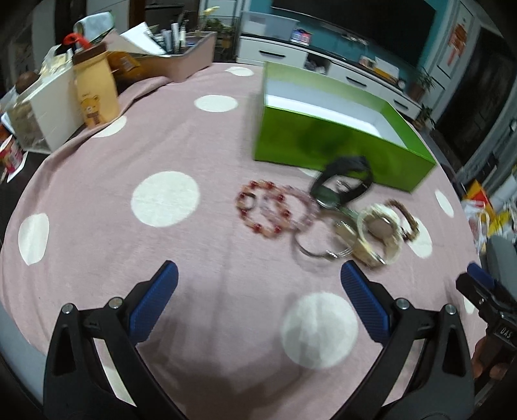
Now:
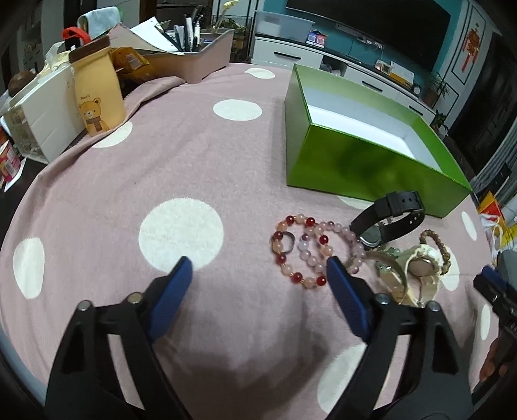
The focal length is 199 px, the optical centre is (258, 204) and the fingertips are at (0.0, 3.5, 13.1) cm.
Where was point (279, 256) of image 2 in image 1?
[243, 211]
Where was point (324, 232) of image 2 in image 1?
[282, 194]
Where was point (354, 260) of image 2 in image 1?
[309, 215]
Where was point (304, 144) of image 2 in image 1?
[263, 123]
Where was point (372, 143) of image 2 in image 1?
[329, 122]
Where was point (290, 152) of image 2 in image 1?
[256, 133]
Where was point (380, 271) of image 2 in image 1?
[337, 229]
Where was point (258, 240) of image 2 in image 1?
[226, 200]
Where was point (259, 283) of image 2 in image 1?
[225, 232]
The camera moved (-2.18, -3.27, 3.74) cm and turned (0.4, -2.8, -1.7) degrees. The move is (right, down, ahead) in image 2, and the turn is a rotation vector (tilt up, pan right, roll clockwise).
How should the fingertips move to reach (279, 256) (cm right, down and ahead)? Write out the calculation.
Match in image 1: (243, 211)
Lens distortion: small
Without the rotation = (243, 211) rotated by (-0.4, 2.8, 1.7) degrees = (253, 212)
Disparity in y = 212 - 256 = -44 px
Pixels from centre = 212 - 204 = 8 px
Depth = (focal length * move down - pixels from centre * move ahead) / disparity = (199 * (-3.27) - 8 * 3.74) / (-44) = (-650.73 - 29.92) / (-44) = -680.65 / (-44) = 15.5 cm
Right of the camera = (x - centre x) * depth / focal length = (279 - 258) * 15.5 / 199 = 1.6 cm
Down from the camera = (y - centre y) * depth / focal length = (256 - 204) * 15.5 / 199 = 4.1 cm
Offset = (right, down, depth) - fingertips = (1.6, 4.1, 15.5) - (0.0, 3.5, 13.1) = (1.6, 0.6, 2.4) cm
Would the fingertips close on that exact spot? no
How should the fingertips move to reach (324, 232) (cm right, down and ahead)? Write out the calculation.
Match in image 1: (282, 194)
Lens distortion: small
Without the rotation = (282, 194) rotated by (-0.4, 2.8, 1.7) degrees = (292, 196)
Disparity in y = 196 - 232 = -36 px
Pixels from centre = 196 - 204 = -8 px
Depth = (focal length * move down - pixels from centre * move ahead) / disparity = (199 * (-3.27) - (-8) * 3.74) / (-36) = (-650.73 - (-29.92)) / (-36) = -620.81 / (-36) = 17.2 cm
Right of the camera: about 6.0 cm
Down from the camera: about 2.5 cm
Offset = (right, down, depth) - fingertips = (6.0, 2.5, 17.2) - (0.0, 3.5, 13.1) = (6.0, -1.0, 4.1) cm
Would the fingertips close on that exact spot? no
